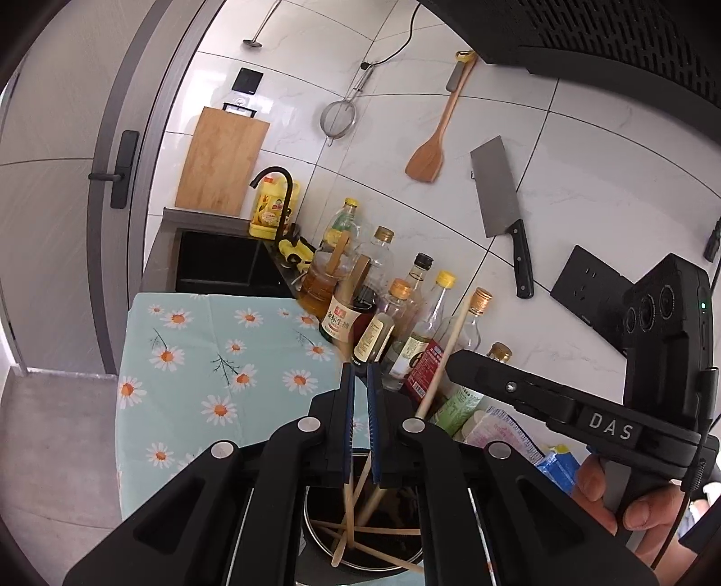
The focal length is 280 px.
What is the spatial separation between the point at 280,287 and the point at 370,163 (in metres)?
0.432

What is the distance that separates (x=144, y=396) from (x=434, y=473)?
400 mm

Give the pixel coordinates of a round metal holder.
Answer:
[316, 537]

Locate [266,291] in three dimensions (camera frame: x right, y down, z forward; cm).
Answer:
(-31.1, -3.2, 86.5)

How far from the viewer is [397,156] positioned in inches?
24.69

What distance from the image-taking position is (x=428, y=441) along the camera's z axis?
71 millimetres

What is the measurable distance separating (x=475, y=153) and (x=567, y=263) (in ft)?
0.887

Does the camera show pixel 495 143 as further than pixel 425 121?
No

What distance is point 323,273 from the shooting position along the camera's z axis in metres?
0.613

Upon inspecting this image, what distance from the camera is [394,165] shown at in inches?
24.87

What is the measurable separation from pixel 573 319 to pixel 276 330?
0.533 meters

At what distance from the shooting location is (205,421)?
12.02 inches

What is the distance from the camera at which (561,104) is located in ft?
0.977

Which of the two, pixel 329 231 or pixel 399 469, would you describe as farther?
pixel 329 231

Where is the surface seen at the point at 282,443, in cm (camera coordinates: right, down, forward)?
(-2.3, 4.0, 7.0)

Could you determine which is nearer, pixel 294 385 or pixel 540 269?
pixel 540 269

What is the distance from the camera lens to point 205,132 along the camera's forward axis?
0.681 metres

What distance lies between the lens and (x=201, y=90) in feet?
1.948

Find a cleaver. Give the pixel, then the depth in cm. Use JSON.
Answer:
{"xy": [500, 199], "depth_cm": 40.7}
